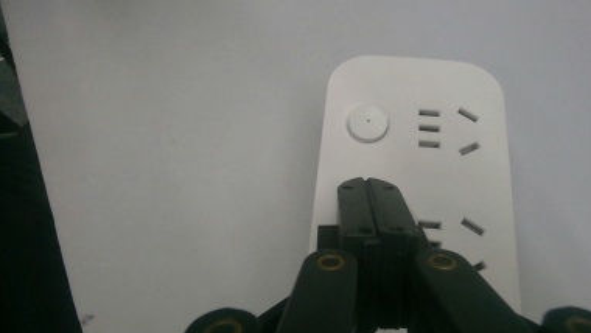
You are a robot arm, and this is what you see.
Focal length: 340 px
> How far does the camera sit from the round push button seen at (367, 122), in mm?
121 mm
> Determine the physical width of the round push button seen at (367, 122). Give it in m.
0.014 m
